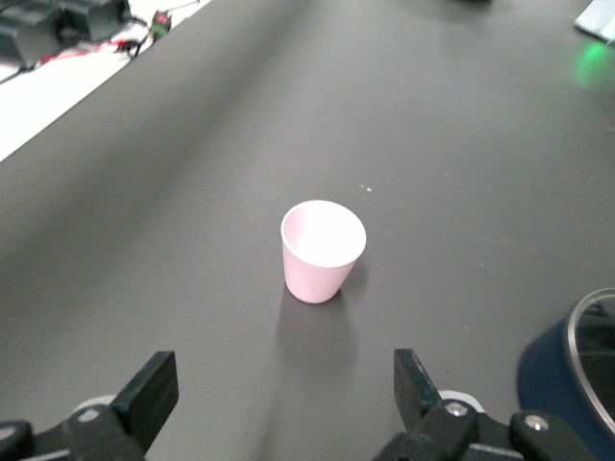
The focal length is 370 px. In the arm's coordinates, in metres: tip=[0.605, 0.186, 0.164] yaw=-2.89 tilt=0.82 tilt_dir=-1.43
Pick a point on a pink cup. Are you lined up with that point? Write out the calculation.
Pink cup: at (323, 234)
Spot straight below the gripper: (275, 453)
Gap right in the picture ≈ 0.035 m
Gap up in the picture ≈ 0.182 m
Picture right, in the arm's axes = (cos(yaw), sin(yaw)) = (cos(-2.89), sin(-2.89)) = (-0.969, -0.249)
Picture up, in the arm's axes = (-sin(yaw), cos(yaw)) = (0.249, -0.969)
Move = gap right * picture right + gap up * picture up = 0.035 * (-0.969, -0.249) + 0.182 * (0.249, -0.969) = (0.011, -0.185) m
New position = tip + move = (0.605, 0.186) + (0.011, -0.185) = (0.616, 0.001) m
Length of the move = sqrt(0.011^2 + (-0.185)^2) = 0.185 m
Lined up (within 0.02 m)? 0.185 >= 0.02, so no
